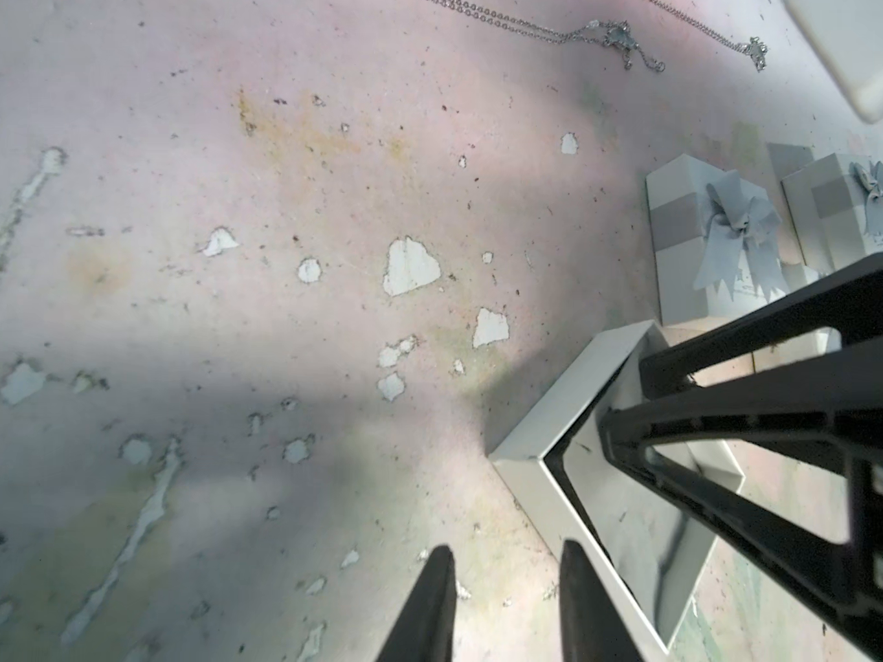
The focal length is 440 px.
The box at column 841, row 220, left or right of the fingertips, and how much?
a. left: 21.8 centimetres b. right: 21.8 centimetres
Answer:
b. right: 21.8 centimetres
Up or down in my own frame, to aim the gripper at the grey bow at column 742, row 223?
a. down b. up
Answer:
b. up
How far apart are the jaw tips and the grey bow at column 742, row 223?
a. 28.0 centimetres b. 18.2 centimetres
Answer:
b. 18.2 centimetres
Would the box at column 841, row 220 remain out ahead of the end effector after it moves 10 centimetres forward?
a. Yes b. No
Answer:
a. Yes
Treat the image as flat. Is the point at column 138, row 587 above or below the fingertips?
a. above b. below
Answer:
b. below
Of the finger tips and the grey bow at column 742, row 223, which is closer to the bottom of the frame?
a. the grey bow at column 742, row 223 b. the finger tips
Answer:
b. the finger tips
